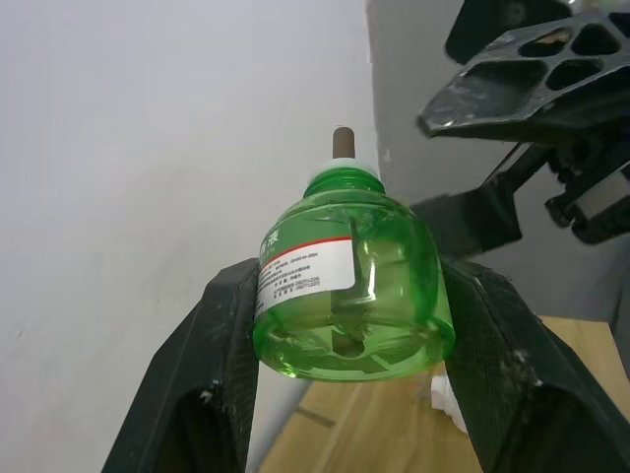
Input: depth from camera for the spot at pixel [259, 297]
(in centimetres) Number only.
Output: 7.9
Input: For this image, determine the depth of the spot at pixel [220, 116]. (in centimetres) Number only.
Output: 32.5
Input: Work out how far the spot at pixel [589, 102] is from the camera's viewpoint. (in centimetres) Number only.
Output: 8.3
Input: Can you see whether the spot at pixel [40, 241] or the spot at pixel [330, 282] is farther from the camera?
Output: spot at pixel [40, 241]
